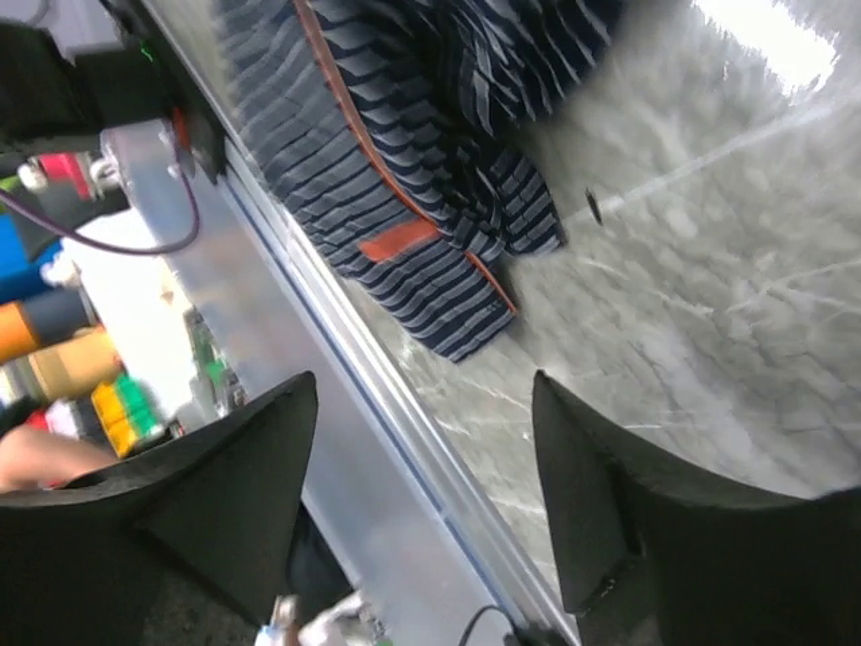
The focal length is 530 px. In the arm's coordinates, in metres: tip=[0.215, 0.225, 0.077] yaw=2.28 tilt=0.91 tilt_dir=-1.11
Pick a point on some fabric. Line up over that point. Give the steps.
Fabric: pixel (440, 74)
Going straight down, the gripper lands at: (582, 295)
Gap right in the picture: about -0.041 m
Gap up in the picture: about 0.068 m
Picture right, in the arm's axes = (cos(yaw), sin(yaw)) = (cos(2.28), sin(2.28)) = (-0.651, 0.759)
Picture up, in the arm's axes = (-sin(yaw), cos(yaw)) = (-0.759, -0.651)
Move = gap right * picture right + gap up * picture up = -0.041 * (-0.651, 0.759) + 0.068 * (-0.759, -0.651) = (-0.025, -0.075) m
Goal = tip + move = (0.215, 0.225) + (-0.025, -0.075) = (0.190, 0.150) m
Distance to move = sqrt((-0.025)^2 + (-0.075)^2) = 0.079 m
Lined up before the move (within 0.02 m)? 0.079 >= 0.02, so no
